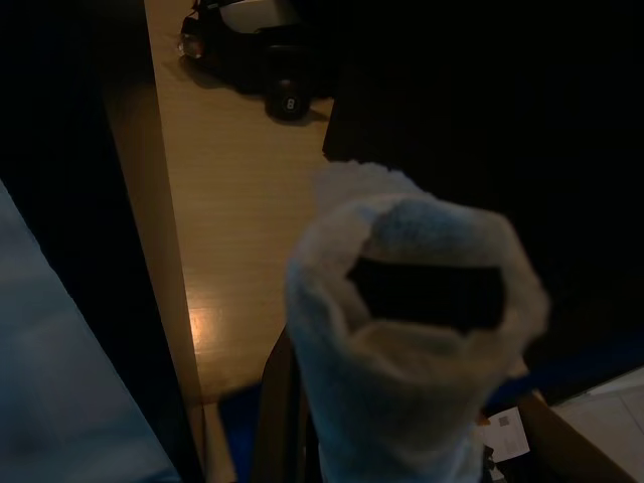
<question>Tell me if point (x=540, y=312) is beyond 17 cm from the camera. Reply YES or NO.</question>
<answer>NO</answer>
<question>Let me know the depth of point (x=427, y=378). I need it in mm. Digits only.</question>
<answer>66</answer>
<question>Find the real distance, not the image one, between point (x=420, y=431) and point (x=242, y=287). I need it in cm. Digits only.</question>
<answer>83.9</answer>
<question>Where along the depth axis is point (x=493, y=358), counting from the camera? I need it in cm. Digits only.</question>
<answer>6.8</answer>
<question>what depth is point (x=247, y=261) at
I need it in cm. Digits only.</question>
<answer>91.4</answer>
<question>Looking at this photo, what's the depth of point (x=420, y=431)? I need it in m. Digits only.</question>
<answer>0.070</answer>
